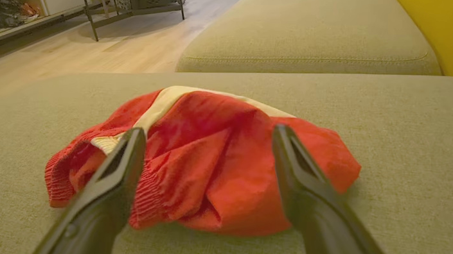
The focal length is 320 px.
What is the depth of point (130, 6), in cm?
300.3
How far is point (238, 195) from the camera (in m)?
0.208
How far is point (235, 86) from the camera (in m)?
0.457
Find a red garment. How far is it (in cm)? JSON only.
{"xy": [207, 186], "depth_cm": 21.9}
